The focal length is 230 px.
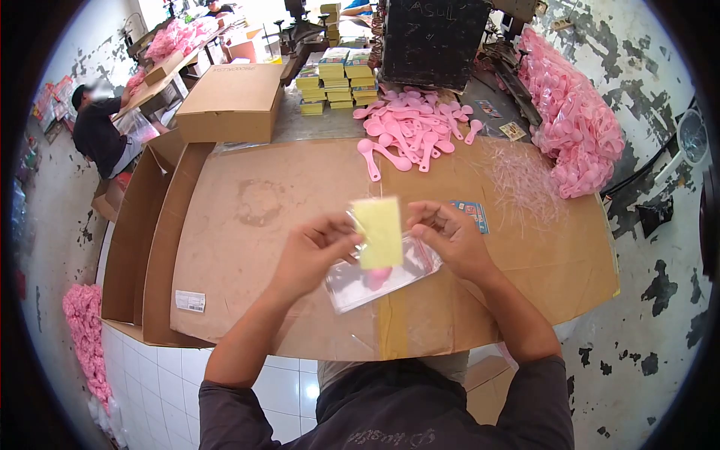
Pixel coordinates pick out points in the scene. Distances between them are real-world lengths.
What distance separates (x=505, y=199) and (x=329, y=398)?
59.4 centimetres

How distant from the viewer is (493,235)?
0.412 meters

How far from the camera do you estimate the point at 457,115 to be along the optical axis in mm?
532

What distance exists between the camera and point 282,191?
1.463 ft

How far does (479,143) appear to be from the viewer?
0.511 metres

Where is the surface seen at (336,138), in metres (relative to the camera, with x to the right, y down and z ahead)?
(-0.070, -0.197, 0.513)

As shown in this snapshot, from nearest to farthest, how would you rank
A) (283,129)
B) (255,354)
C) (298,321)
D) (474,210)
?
(255,354)
(298,321)
(474,210)
(283,129)

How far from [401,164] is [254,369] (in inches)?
18.67

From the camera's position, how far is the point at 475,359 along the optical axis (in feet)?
2.943

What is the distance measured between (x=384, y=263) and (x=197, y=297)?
0.378 m

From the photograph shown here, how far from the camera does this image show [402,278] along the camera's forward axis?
0.441 meters

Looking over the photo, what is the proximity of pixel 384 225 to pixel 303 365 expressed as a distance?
1128 millimetres

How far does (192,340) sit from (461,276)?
527 millimetres

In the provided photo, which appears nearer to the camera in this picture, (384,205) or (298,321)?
(384,205)

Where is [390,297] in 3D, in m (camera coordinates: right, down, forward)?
(0.040, 0.124, 0.368)

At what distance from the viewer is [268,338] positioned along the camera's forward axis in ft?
0.952

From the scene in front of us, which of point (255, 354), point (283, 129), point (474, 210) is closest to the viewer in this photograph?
point (255, 354)

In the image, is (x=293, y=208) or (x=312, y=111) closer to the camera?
(x=293, y=208)

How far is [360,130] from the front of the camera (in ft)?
1.751

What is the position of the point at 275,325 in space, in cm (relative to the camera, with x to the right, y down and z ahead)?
(-12.7, 14.3, 28.4)

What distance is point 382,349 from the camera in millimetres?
332

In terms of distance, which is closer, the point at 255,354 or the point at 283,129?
the point at 255,354

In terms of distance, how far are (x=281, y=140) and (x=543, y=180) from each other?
66.9 cm
